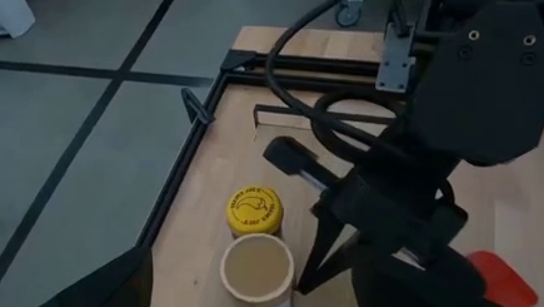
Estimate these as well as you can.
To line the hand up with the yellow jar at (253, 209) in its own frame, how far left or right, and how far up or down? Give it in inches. It's 1 in to the right and 3 in down in the gripper's frame.
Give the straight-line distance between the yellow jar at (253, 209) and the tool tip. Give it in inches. About 9 in from the yellow jar at (253, 209).
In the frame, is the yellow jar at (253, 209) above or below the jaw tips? In the frame, the yellow jar at (253, 209) is above the jaw tips.
